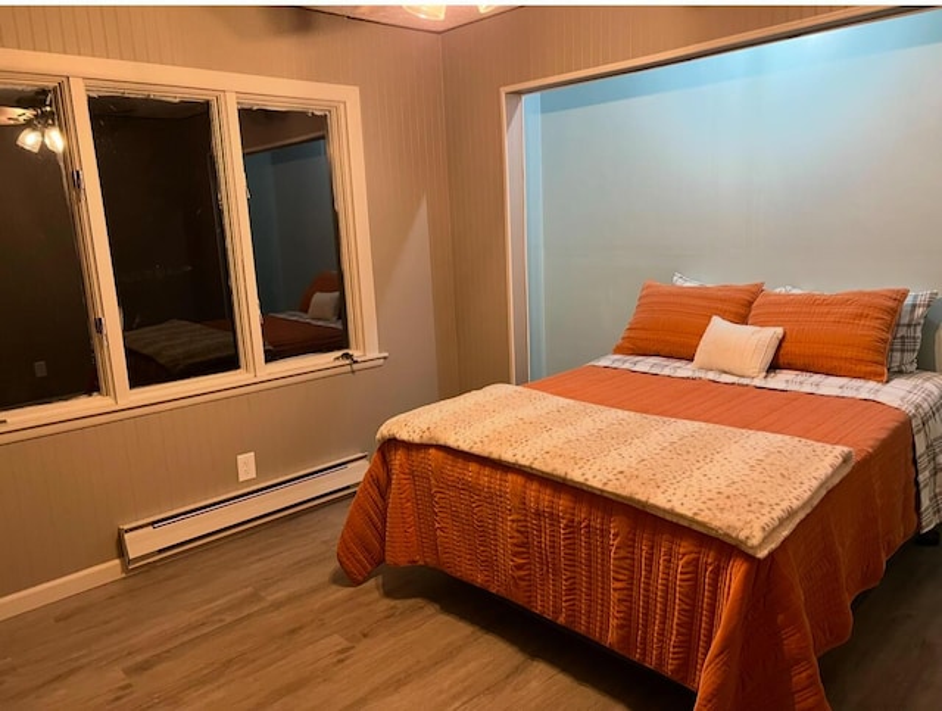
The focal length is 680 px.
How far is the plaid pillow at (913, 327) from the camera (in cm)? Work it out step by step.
Endpoints: (923, 290), (898, 373)
Actual span ≈ 35.2 cm
Span in the image = √((923 - 898)² + (373 - 290)²) = 87 px
Distance = focal length · actual span / span in the image = 680 · 35.2 / 87 = 275.1 cm
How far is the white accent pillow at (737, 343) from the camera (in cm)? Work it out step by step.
Endpoints: (700, 340), (775, 354)
Actual span ≈ 32.9 cm
Span in the image = √((775 - 700)² + (354 - 340)²) = 76 px
Distance = focal length · actual span / span in the image = 680 · 32.9 / 76 = 294.4 cm
